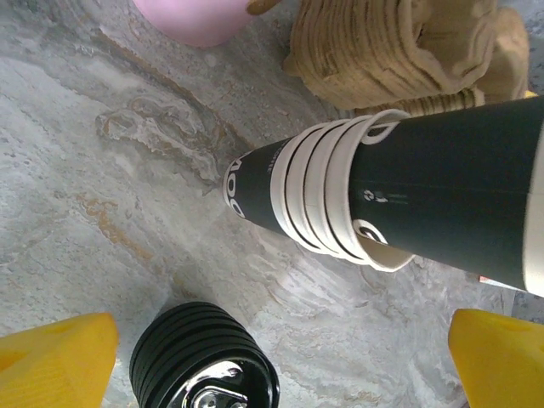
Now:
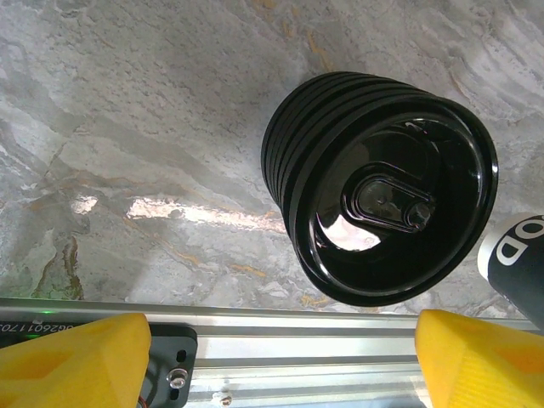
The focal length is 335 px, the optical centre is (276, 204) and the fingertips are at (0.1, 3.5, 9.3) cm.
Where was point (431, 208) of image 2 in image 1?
[244, 405]
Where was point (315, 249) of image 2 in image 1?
out of view
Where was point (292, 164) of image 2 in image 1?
[152, 387]
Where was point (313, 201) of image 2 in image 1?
out of view
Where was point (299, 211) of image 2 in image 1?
out of view
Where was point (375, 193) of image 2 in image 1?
[206, 400]
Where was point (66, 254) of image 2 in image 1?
out of view
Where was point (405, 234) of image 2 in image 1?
out of view
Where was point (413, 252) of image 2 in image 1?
out of view
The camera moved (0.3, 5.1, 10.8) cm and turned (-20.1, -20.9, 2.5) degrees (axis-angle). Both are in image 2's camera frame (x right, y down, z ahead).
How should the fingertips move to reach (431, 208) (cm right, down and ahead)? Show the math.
Same point in image 1: (244, 405)
Lens distortion: too large to triangulate
Depth ≈ 15.3 cm
Right of the camera = (x − centre x) × depth ÷ focal length = (431 − 276) × 15.3 ÷ 335 = 7.1 cm
Down from the camera = (y − centre y) × depth ÷ focal length = (208 − 204) × 15.3 ÷ 335 = 0.2 cm
Offset = (right, down, depth) − fingertips = (7.1, 0.2, 15.3) − (0.1, 3.5, 9.3) = (7.0, -3.3, 6.0) cm
Is that point where the fingertips would close? no
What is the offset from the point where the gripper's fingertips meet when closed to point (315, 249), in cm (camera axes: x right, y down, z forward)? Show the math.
Same point in image 1: out of view, so can't triangulate
Depth ≈ 13.0 cm
Right of the camera = (x − centre x) × depth ÷ focal length = (315 − 276) × 13.0 ÷ 335 = 1.5 cm
Down from the camera = (y − centre y) × depth ÷ focal length = (249 − 204) × 13.0 ÷ 335 = 1.7 cm
Offset = (right, down, depth) − fingertips = (1.5, 1.7, 13.0) − (0.1, 3.5, 9.3) = (1.4, -1.8, 3.7) cm
Is that point where the fingertips would close? no
